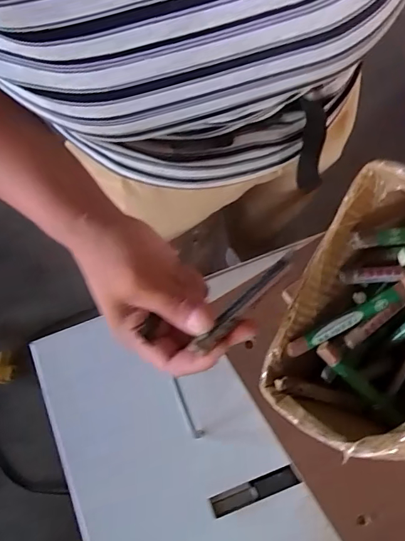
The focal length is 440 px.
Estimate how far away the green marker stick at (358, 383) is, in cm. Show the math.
Edge pixels: (321, 344), (398, 423)
True span across the view ~ 9.0 cm
Span in pixels = sqrt((398 - 321)**2 + (423 - 344)**2) = 110 px
Distance from the camera = focal length * true span / span in pixels = 440 * 9.0 / 110 = 36.0 cm
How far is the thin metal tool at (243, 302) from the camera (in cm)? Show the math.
Edge pixels: (293, 255), (199, 350)
True span across the view ~ 9.2 cm
Span in pixels = sqrt((293 - 199)**2 + (350 - 255)**2) = 134 px
Distance from the camera = focal length * true span / span in pixels = 440 * 9.2 / 134 = 30.2 cm
